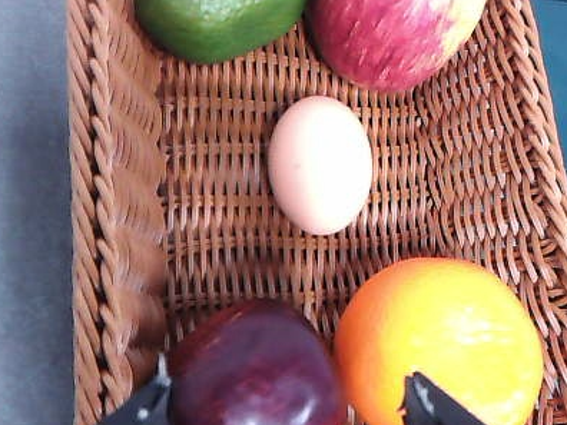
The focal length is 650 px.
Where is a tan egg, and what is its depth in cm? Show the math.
Pixel: (321, 159)
Opposite edges: (320, 96), (320, 233)
Apparent span = 233 - 96 = 137 px
Physical span ≈ 5.8 cm
Distance from the camera = focal length · physical span / apparent span = 650 · 5.8 / 137 = 27.5 cm
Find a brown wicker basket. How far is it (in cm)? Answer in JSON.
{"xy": [183, 235], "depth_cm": 27.3}
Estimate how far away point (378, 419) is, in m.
0.24
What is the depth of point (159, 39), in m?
0.27
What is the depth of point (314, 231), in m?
0.27
